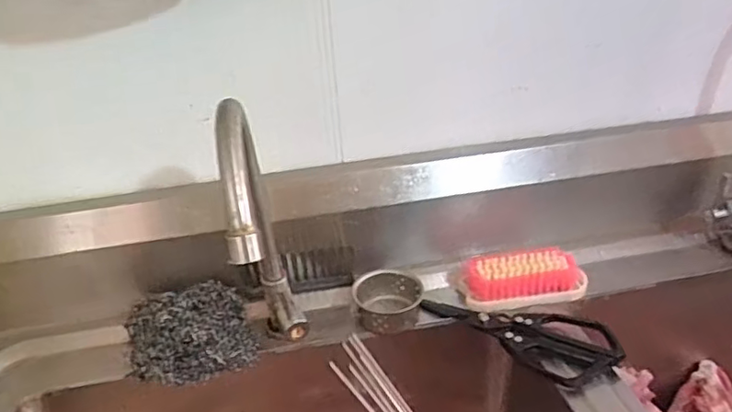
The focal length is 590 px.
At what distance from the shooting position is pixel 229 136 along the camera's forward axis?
1.283ft

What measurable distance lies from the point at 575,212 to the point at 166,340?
1.710ft

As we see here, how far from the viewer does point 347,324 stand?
64.1 centimetres

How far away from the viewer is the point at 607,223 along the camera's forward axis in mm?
774

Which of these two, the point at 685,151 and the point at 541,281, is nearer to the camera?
the point at 541,281

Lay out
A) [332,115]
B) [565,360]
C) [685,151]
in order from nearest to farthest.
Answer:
[565,360] < [332,115] < [685,151]

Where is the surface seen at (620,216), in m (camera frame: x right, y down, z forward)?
(0.331, 0.014, 0.771)

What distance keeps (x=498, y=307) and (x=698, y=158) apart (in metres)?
0.322

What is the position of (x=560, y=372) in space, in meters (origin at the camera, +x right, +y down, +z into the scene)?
(0.188, 0.161, 0.572)

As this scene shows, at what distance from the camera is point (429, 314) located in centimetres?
64.9

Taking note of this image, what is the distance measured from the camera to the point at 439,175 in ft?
2.224

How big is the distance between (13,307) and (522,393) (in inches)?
22.34

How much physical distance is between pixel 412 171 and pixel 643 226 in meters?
0.332

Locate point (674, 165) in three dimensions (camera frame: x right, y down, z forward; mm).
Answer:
(391, -52, 752)

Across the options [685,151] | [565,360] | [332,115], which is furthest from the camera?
[685,151]

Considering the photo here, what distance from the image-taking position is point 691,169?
0.741 meters

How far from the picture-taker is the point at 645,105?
73.5 cm

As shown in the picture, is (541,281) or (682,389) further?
(682,389)

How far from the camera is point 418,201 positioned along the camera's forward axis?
682 mm

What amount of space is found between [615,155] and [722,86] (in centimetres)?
14.3

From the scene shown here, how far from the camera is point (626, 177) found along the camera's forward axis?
0.762 m

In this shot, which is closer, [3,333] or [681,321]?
[3,333]

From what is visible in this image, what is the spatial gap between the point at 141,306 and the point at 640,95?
630 millimetres
